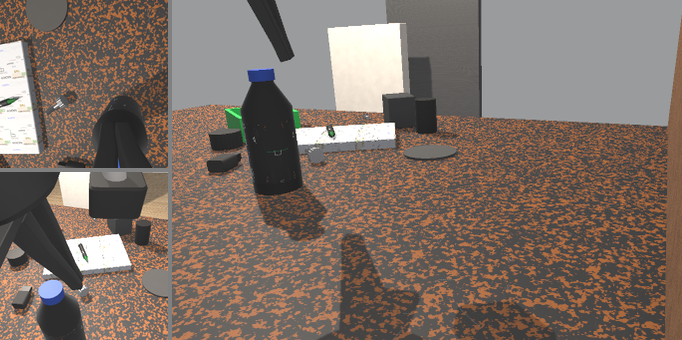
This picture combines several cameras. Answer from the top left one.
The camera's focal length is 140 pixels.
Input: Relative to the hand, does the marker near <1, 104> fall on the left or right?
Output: left
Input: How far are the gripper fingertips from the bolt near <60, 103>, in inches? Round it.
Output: 7 inches
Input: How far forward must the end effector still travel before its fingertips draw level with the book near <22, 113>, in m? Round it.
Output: 0.17 meters
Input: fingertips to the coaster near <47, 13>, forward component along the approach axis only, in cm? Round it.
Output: 21 centimeters
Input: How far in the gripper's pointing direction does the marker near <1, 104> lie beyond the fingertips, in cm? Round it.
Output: 17 centimeters
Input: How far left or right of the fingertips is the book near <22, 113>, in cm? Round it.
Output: 16 centimeters to the left
